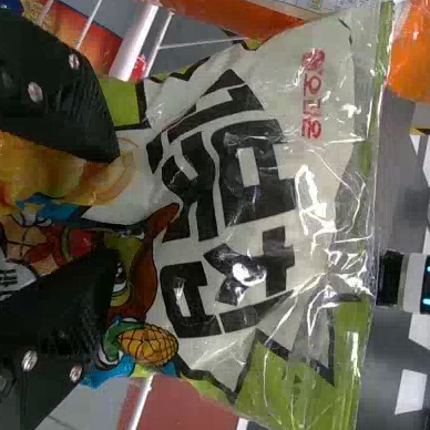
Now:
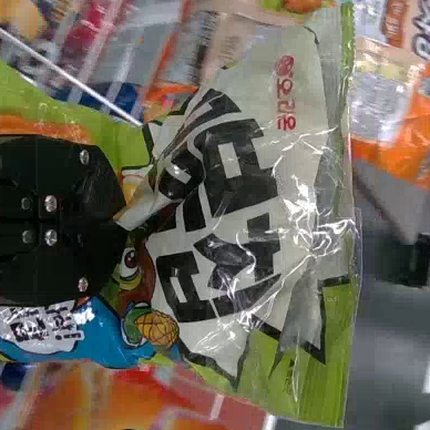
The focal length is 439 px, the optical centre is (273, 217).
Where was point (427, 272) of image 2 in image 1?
[396, 288]
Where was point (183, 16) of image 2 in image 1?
out of view
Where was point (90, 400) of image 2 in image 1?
out of view
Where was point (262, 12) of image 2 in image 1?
out of view
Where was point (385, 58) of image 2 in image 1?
out of view
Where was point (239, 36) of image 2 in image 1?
out of view
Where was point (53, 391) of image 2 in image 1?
out of view
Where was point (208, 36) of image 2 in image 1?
out of view
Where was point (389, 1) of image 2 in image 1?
out of view
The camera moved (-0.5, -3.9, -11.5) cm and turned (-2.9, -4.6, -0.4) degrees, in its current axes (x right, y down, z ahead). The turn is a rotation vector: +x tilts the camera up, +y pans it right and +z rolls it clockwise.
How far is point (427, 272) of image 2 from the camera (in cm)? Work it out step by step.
Same point in image 1: (396, 288)
Lens distortion: small
With the camera's turn undone = (396, 288) rotated by (2.9, 4.6, 0.4) degrees = (434, 268)
Shift in x = 434 - 427 = 7 px, too small to triangulate
Depth ≈ 368.9 cm
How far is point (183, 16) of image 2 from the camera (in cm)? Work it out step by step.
Same point in image 1: out of view, so can't triangulate
Depth ≈ 33.3 cm
